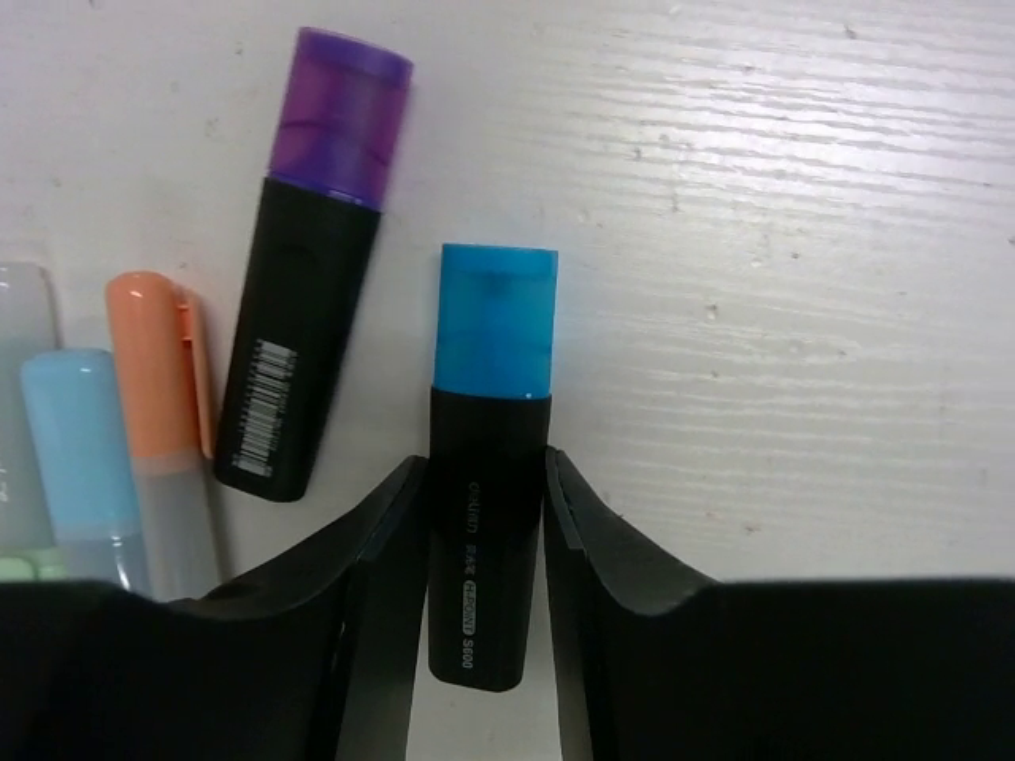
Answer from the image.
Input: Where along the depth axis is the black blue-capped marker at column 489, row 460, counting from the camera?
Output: approx. 13.4 centimeters
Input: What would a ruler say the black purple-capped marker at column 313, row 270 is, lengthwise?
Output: approx. 10.2 centimeters
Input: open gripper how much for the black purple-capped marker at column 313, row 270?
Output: approx. 2.5 centimeters
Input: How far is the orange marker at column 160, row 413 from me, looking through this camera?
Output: approx. 14.1 centimeters
